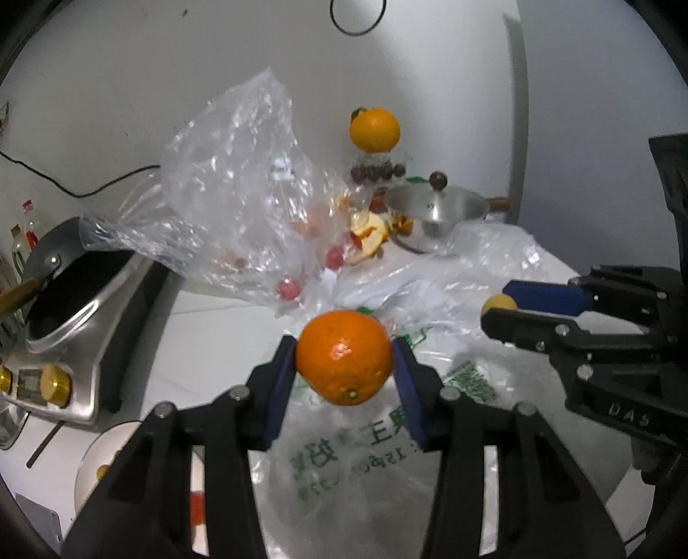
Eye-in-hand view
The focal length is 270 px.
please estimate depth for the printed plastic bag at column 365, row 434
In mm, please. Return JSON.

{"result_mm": 177}

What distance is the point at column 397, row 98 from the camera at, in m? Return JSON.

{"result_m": 0.507}

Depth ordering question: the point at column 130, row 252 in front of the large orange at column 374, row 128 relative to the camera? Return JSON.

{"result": true}

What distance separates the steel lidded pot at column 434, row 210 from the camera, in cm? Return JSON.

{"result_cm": 34.4}

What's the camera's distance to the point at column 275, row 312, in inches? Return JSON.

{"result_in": 11.9}

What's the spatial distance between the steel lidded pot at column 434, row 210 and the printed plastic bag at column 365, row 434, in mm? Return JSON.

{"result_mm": 294}

